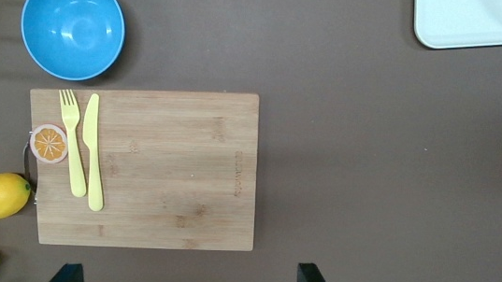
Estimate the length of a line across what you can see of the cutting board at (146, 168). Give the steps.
Actual span: about 32.2 cm
Edges: (37, 165), (255, 172)
Span in pixels = sqrt((255 - 37)^2 + (172 - 165)^2) = 218 px
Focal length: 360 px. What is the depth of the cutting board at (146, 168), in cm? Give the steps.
Depth = focal length * actual span / span in pixels = 360 * 32.2 / 218 = 53.2 cm
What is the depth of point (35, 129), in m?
0.524
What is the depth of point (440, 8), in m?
0.499
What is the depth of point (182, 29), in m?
0.513
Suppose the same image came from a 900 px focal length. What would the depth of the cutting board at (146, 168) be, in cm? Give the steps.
Depth = focal length * actual span / span in pixels = 900 * 32.2 / 218 = 132.9 cm
